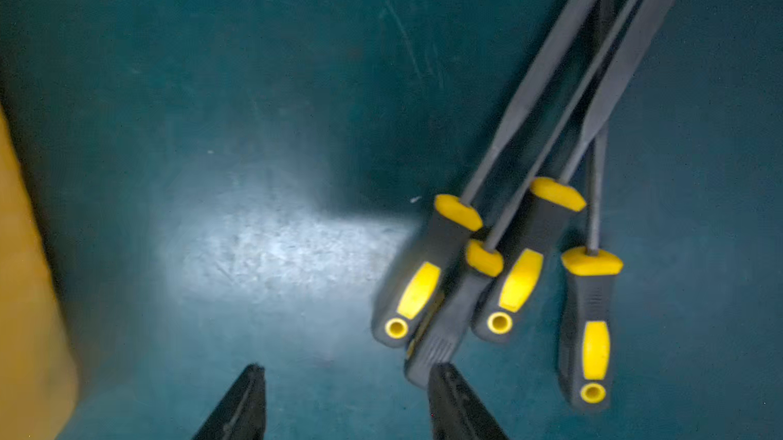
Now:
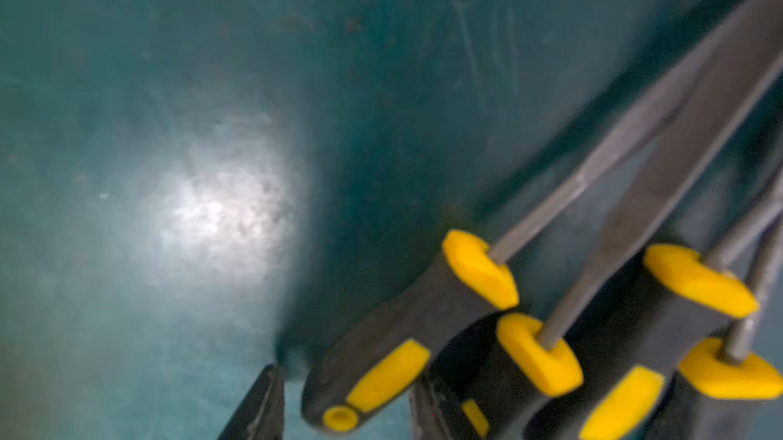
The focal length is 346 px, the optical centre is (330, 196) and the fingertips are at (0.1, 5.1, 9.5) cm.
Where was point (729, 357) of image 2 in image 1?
[589, 251]
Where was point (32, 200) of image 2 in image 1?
[167, 155]
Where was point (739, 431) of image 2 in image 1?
[603, 304]
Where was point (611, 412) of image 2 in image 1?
[515, 283]
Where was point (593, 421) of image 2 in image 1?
[505, 291]
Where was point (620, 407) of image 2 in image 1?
[520, 279]
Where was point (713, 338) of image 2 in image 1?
[578, 239]
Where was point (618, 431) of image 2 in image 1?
[522, 297]
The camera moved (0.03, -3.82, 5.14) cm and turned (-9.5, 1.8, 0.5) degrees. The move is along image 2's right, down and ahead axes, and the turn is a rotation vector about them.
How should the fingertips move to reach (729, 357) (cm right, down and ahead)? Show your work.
In image 1: (589, 251)
Lens distortion: small
With the camera's turn undone = (589, 251) rotated by (9.5, -1.8, -0.5) degrees = (570, 190)
Disparity in y = 190 - 357 = -167 px
Pixels from centre = 190 - 196 = -6 px
Depth = (focal length × move down - pixels from centre × move ahead) / disparity = (346 × (-3.82) - (-6) × 5.14) / (-167) = (-1321.72 - (-30.84)) / (-167) = -1290.88 / (-167) = 7.7 cm
Right of the camera ≈ 8.9 cm
Down from the camera ≈ 3.4 cm
Offset = (right, down, depth) - fingertips = (8.9, 3.4, 7.7) - (0.1, 5.1, 9.5) = (8.8, -1.7, -1.8) cm
Between the fingers? no
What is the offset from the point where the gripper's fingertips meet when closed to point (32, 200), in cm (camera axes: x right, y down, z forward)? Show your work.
In image 1: (167, 155)
Lens distortion: small
With the camera's turn undone = (167, 155) rotated by (9.5, -1.8, -0.5) degrees = (147, 96)
Disparity in x = 147 - 32 = 115 px
Pixels from centre = 147 - 330 = -183 px
Depth = (focal length × move right - pixels from centre × move ahead) / disparity = (346 × 0.03 - (-183) × 5.14) / 115 = (10.38 - (-940.62)) / 115 = 951 / 115 = 8.3 cm
Right of the camera = (x - centre x) × depth / focal length = (32 - 330) × 8.3 / 346 = -7.1 cm
Down from the camera = (y - centre y) × depth / focal length = (200 - 196) × 8.3 / 346 = 0.1 cm
Offset = (right, down, depth) - fingertips = (-7.1, 0.1, 8.3) - (0.1, 5.1, 9.5) = (-7.2, -5.0, -1.2) cm
Between the fingers? no
